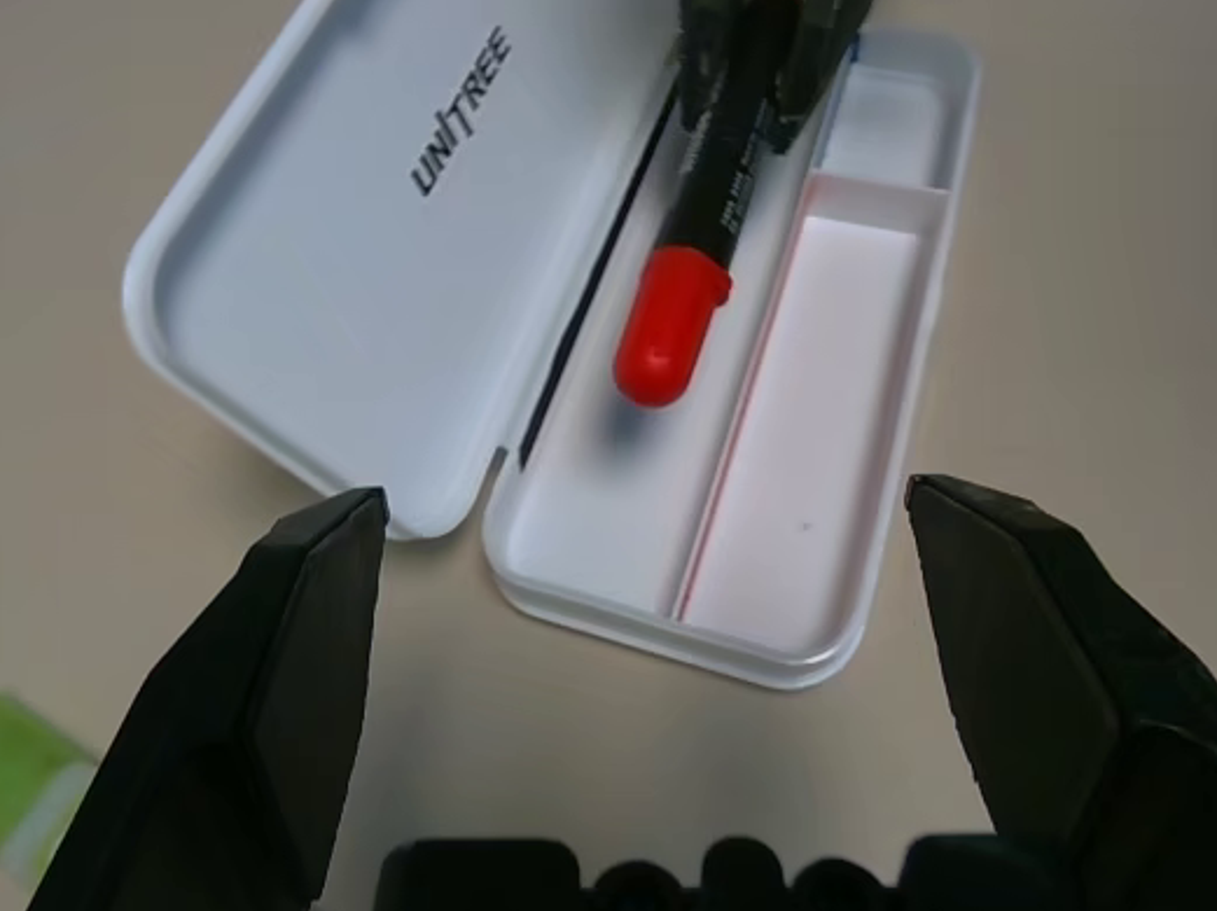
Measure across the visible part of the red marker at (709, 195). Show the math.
Physical size ≈ 1.6 cm
Opposite edges: (680, 185), (746, 208)
Apparent size = sqrt((746 - 680)^2 + (208 - 185)^2) = 70 px
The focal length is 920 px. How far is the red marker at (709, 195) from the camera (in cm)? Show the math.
Distance from the camera = focal length * physical size / apparent size = 920 * 1.6 / 70 = 21.0 cm
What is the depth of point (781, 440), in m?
0.221
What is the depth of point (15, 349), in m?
0.254
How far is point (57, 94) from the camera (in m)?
0.305
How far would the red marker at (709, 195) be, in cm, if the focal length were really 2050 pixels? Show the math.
Distance from the camera = focal length * physical size / apparent size = 2050 * 1.6 / 70 = 46.9 cm
